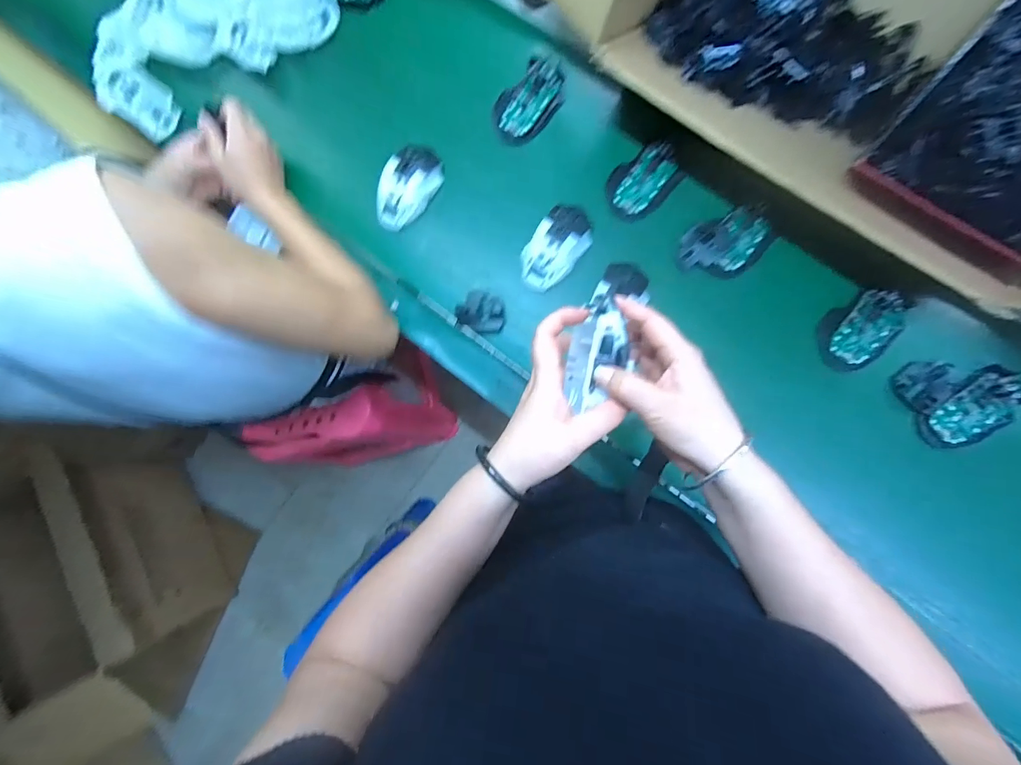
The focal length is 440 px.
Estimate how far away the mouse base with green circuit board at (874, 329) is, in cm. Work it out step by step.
Edge pixels: (898, 291), (832, 366)
True size ≈ 12.0 cm
Apparent size = √((898 − 832)² + (366 − 291)²) = 100 px
Depth = focal length × true size / apparent size = 440 × 12.0 / 100 = 52.8 cm
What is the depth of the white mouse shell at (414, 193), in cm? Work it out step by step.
Edge pixels: (431, 149), (380, 225)
True size ≈ 12.3 cm
Apparent size = √((431 − 380)² + (225 − 149)²) = 92 px
Depth = focal length × true size / apparent size = 440 × 12.3 / 92 = 58.8 cm
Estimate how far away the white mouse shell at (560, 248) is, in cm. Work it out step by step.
Edge pixels: (583, 210), (525, 284)
True size ≈ 12.1 cm
Apparent size = √((583 − 525)² + (284 − 210)²) = 94 px
Depth = focal length × true size / apparent size = 440 × 12.1 / 94 = 56.6 cm
